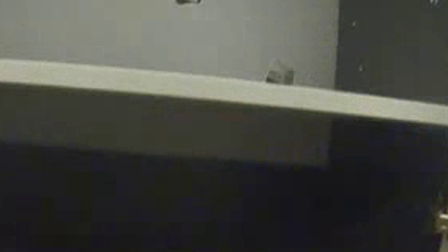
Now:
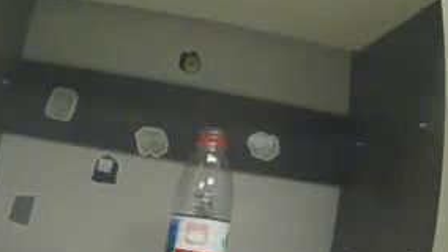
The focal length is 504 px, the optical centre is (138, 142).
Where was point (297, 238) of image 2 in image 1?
[297, 21]
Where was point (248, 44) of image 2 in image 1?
out of view
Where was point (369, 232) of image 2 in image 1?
[382, 2]
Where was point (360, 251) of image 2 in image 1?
[371, 24]
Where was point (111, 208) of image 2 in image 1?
out of view
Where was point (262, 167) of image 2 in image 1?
out of view
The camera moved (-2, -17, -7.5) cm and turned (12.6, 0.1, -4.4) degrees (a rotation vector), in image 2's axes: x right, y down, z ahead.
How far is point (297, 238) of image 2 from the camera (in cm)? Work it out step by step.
In image 1: (297, 21)
Lens distortion: too large to triangulate
Depth ≈ 68.9 cm
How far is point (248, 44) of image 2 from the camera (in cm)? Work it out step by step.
In image 1: out of view, so can't triangulate
Depth ≈ 72.5 cm
